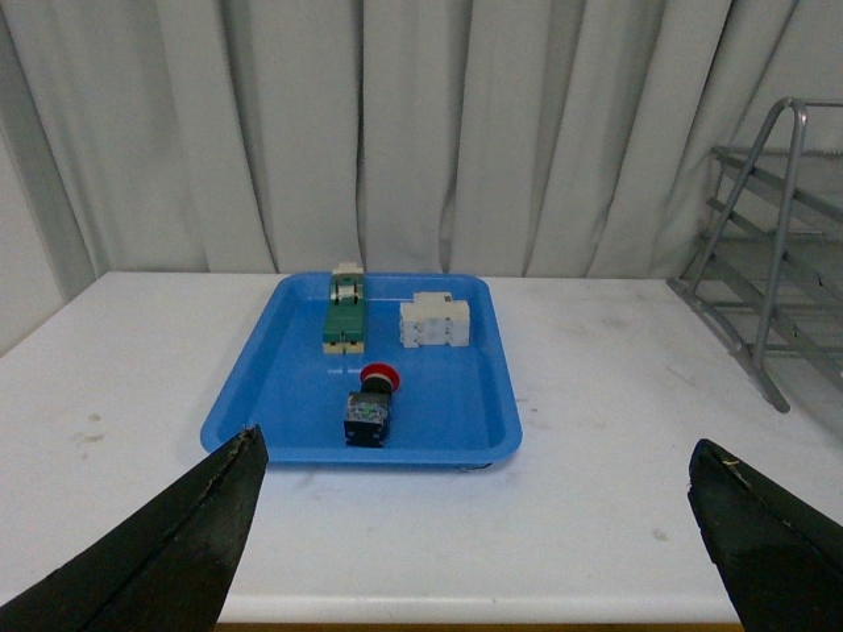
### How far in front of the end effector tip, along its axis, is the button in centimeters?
28.6

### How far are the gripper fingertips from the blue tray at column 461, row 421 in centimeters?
40.3

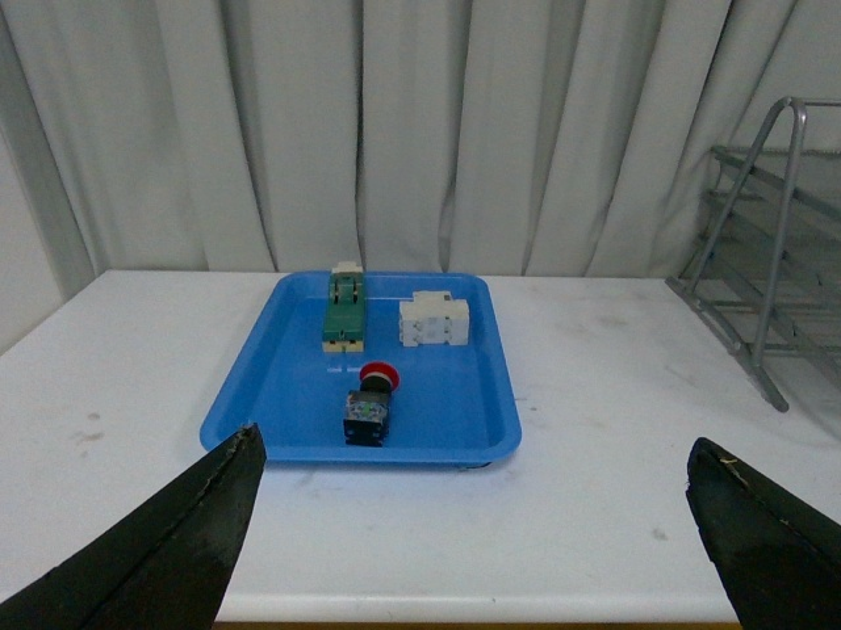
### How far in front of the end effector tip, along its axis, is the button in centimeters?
28.4

